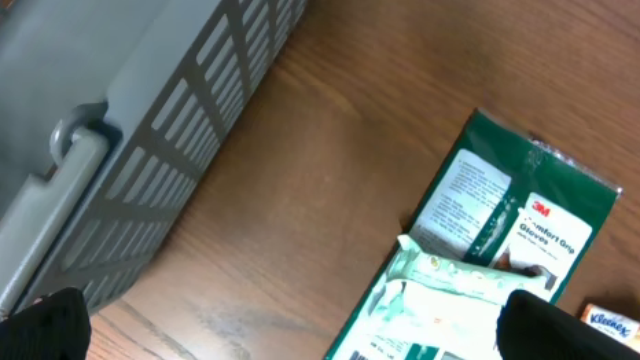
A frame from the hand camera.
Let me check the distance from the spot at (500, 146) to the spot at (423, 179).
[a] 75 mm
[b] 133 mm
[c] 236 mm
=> a
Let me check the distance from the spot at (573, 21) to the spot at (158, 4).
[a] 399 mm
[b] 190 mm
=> a
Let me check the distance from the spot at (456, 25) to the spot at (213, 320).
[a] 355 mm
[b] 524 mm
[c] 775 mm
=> a
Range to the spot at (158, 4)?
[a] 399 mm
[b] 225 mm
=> a
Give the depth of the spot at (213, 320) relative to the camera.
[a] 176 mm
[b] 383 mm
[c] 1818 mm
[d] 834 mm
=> b
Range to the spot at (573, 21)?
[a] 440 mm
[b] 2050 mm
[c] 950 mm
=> a
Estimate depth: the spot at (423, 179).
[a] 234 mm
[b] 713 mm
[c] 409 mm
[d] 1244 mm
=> c
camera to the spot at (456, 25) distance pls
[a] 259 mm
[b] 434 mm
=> b
